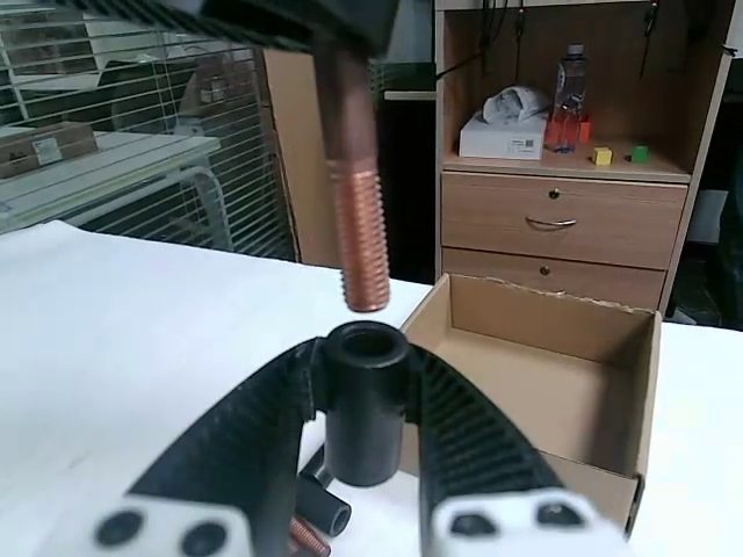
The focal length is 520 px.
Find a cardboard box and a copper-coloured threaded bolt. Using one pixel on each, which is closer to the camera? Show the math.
Cardboard box: pixel (565, 364), depth: about 38.7 cm
Copper-coloured threaded bolt: pixel (341, 70), depth: about 9.9 cm
Comparison: 9.9 < 38.7
Closer: copper-coloured threaded bolt
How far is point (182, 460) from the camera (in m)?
0.089
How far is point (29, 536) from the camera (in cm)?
28.0
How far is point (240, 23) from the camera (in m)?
0.098
